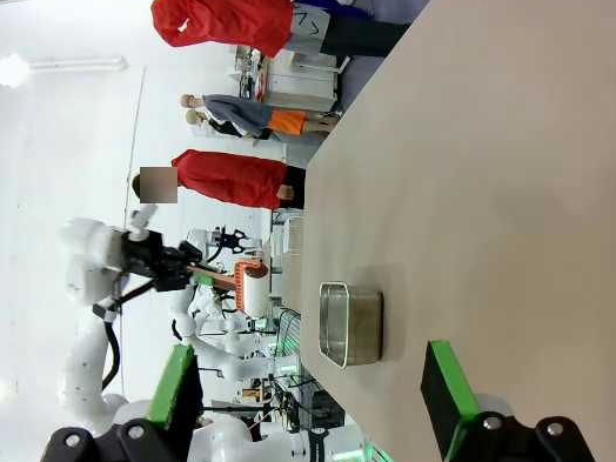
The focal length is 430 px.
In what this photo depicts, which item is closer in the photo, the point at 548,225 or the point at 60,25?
the point at 548,225

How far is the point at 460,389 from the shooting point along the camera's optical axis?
0.106 metres

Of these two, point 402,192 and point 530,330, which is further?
point 402,192

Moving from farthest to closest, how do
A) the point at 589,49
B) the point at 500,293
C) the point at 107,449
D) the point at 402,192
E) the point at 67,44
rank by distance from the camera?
the point at 67,44, the point at 402,192, the point at 500,293, the point at 589,49, the point at 107,449

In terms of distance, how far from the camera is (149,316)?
14.551 feet

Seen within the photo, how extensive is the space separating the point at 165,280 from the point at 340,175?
0.412 m

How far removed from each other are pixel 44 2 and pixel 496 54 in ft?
16.367

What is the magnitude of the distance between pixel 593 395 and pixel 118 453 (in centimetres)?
26.9

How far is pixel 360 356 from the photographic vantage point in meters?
0.573

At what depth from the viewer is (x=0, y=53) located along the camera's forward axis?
12.839ft

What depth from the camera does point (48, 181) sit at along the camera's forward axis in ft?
13.717

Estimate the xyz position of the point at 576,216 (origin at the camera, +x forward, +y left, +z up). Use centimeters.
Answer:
(25.1, -18.4, 1.1)

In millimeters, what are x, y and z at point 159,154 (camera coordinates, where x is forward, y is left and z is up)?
(4751, 1748, 902)

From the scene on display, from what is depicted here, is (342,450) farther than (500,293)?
Yes

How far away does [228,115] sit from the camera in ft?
12.715

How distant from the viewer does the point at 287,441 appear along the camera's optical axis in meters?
0.987

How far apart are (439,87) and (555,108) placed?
0.208m

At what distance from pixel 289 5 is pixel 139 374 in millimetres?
3985

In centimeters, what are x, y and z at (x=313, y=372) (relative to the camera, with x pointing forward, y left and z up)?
(103.5, -1.2, -35.6)

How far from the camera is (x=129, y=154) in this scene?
4.593m

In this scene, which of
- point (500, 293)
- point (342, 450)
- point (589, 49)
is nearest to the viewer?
point (589, 49)

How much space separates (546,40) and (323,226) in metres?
0.757

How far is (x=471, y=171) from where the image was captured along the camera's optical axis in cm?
39.2
